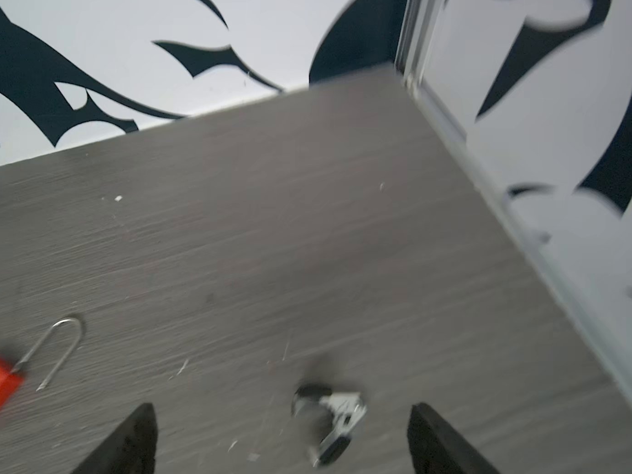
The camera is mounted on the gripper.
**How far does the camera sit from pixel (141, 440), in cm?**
roughly 7.7cm

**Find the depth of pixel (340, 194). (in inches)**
roughly 13.8in

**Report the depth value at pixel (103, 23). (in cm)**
roughly 33.9cm

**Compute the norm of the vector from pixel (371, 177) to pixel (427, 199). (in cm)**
roughly 6.5cm

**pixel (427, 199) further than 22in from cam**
no

